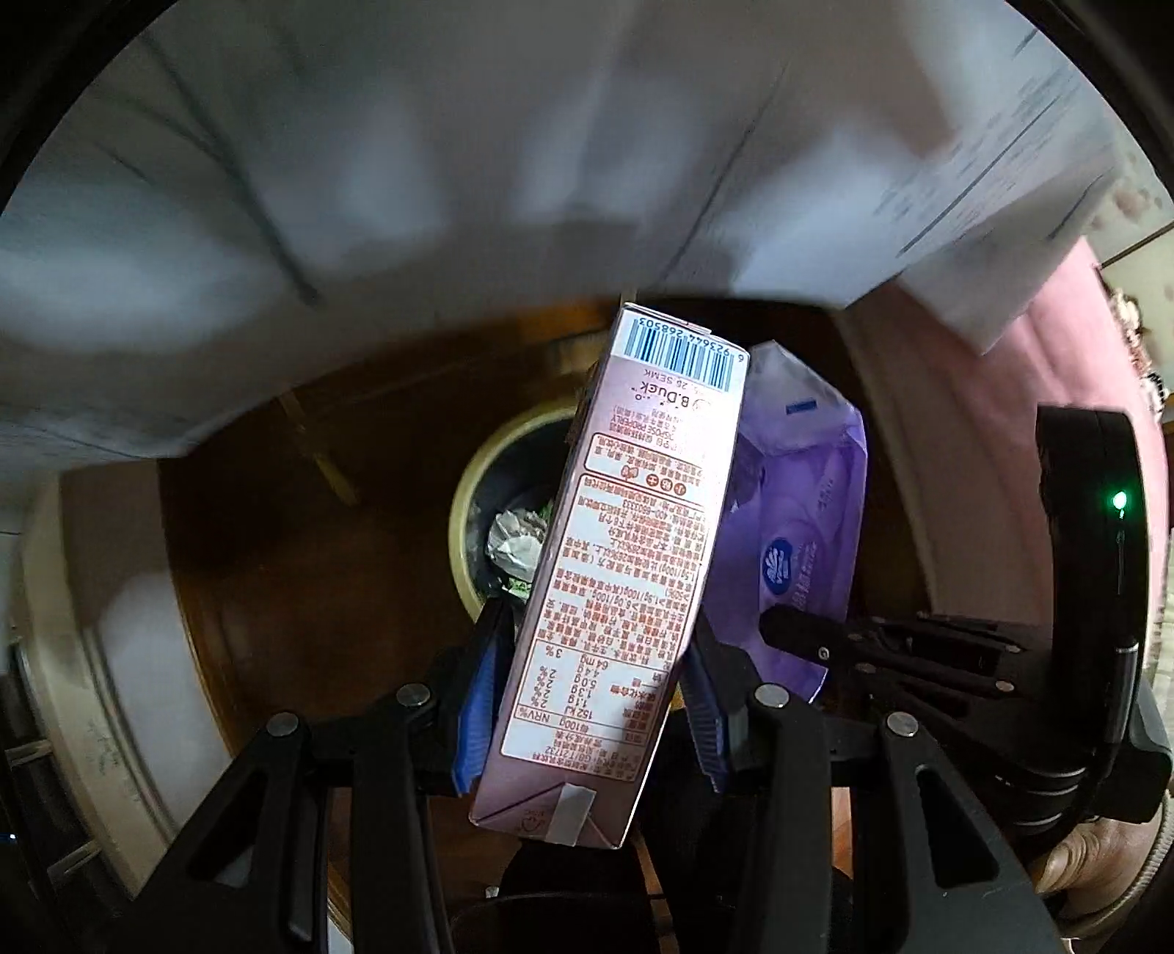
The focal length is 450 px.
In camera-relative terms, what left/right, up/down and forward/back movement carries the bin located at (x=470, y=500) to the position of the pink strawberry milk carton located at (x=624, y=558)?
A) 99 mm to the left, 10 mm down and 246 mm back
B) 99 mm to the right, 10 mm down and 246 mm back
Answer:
B
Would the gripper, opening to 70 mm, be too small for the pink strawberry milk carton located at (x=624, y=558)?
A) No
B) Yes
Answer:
A
